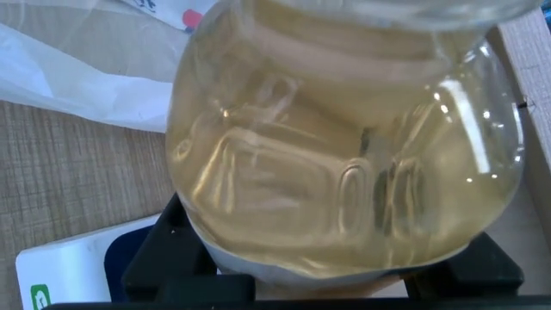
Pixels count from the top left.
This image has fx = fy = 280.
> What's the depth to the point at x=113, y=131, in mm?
196 millimeters
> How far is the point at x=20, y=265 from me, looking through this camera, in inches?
5.3 inches
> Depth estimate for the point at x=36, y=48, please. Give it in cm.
10.5 centimeters
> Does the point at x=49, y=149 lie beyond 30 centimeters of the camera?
no
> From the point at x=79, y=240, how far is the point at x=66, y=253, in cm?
0.7 centimeters
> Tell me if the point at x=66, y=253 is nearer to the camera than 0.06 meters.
no
